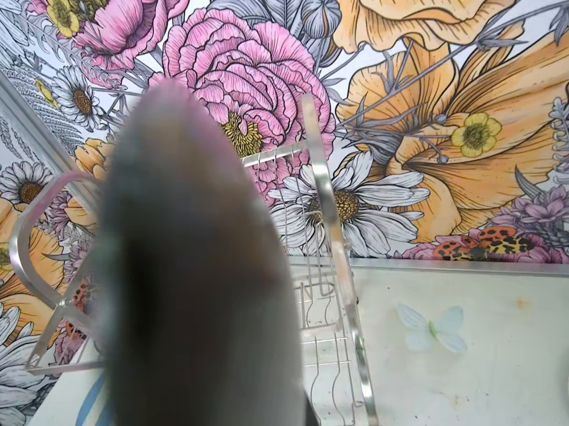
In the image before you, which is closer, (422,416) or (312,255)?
(422,416)

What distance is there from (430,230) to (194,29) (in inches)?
20.74

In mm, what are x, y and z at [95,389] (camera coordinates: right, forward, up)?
(-388, 586, -337)

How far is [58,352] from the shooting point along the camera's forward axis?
670mm

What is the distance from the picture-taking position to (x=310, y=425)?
0.251 feet

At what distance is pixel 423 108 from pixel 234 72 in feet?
0.959

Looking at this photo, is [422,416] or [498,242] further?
[498,242]

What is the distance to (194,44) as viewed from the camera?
0.469 metres

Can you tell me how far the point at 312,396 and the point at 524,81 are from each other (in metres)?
0.515

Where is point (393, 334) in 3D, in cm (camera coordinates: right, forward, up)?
(18.7, 53.1, -19.8)

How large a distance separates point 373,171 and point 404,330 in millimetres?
263

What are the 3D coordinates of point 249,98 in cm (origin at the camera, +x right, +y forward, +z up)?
(-6.1, 50.5, 17.9)

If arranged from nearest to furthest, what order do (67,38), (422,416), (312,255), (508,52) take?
(508,52) < (422,416) < (67,38) < (312,255)

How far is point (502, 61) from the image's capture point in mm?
391

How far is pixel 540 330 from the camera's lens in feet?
1.596

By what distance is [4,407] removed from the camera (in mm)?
580

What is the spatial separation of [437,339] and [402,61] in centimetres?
40.7

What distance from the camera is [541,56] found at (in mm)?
379

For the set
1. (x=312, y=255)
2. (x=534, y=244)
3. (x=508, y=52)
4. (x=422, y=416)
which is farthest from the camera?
(x=312, y=255)

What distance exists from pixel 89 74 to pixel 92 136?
147mm

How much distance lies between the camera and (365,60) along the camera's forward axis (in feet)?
1.395

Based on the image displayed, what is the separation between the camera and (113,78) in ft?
1.786

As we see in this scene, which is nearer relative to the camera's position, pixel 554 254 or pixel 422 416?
pixel 422 416
